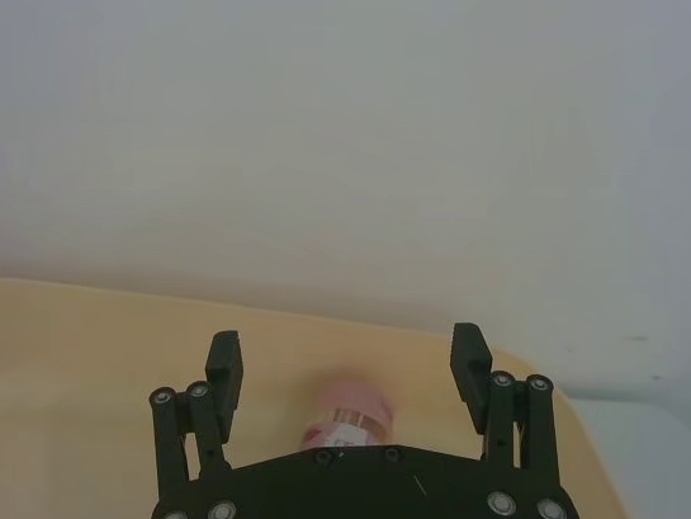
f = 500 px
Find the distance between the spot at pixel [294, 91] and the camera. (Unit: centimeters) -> 20.3 centimeters
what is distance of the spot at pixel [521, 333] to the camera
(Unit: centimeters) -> 29.5 centimeters
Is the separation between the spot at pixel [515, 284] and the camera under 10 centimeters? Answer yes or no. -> no
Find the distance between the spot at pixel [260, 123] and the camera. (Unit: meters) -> 0.212 meters
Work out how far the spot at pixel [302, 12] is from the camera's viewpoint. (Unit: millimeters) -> 184 millimeters
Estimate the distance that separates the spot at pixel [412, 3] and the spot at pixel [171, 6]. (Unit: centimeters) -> 9.0 centimeters
